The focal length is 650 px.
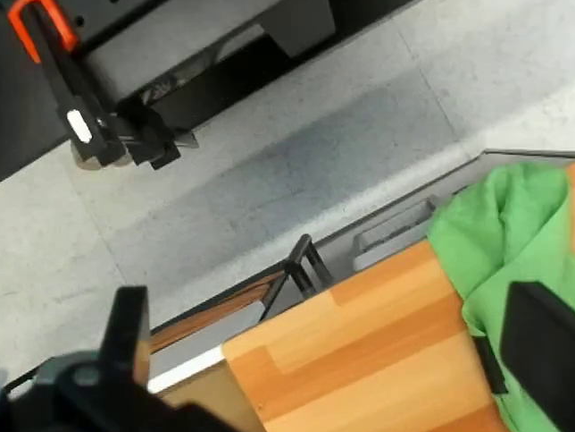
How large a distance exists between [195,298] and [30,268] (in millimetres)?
338

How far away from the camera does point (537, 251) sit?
47.1 cm

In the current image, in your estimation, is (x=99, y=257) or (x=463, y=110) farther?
(x=99, y=257)

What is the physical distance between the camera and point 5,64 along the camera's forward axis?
0.407m

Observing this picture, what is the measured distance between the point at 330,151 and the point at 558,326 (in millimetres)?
983

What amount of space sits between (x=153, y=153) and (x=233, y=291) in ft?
2.218

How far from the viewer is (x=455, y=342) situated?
534 mm

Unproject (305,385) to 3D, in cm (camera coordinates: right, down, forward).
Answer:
(1.5, 14.3, 55.3)

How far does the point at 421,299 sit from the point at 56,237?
875mm

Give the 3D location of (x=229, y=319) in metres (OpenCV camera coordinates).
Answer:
(-0.063, 0.111, 0.698)

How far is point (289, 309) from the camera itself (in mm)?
551

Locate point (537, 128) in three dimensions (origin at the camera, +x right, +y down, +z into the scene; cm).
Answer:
(37.9, -13.3, 105.5)

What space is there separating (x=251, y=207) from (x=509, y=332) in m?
0.995

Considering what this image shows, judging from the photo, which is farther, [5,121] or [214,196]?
[214,196]

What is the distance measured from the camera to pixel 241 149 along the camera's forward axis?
3.751 ft

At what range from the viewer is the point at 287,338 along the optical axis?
55.2 centimetres

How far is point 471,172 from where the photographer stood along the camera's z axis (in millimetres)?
955

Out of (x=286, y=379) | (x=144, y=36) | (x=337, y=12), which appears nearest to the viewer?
(x=144, y=36)

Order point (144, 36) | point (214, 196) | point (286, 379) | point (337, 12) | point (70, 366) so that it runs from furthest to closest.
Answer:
point (214, 196), point (337, 12), point (286, 379), point (144, 36), point (70, 366)

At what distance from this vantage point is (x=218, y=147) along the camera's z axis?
1149 mm

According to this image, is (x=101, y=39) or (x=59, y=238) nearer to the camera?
(x=101, y=39)

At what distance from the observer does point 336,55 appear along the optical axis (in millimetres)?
1098

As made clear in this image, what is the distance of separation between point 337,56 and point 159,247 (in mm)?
458
